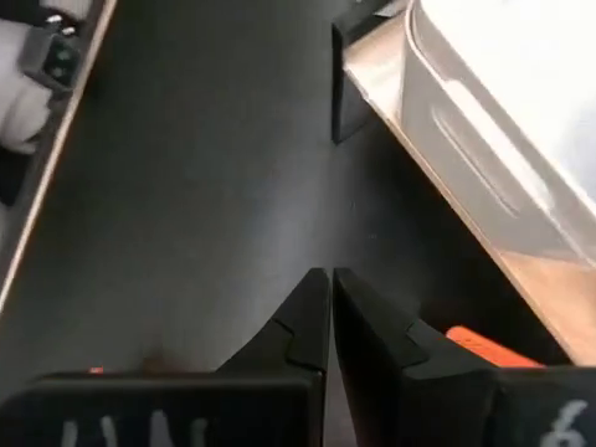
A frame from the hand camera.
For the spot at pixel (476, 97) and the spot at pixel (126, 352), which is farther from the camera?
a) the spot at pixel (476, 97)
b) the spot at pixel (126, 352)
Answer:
b)
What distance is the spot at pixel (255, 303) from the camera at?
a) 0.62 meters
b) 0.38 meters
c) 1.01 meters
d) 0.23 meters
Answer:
b)
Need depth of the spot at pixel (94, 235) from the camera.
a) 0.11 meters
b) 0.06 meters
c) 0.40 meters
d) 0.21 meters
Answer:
c)
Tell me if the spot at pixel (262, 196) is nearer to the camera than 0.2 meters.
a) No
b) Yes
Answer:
a)
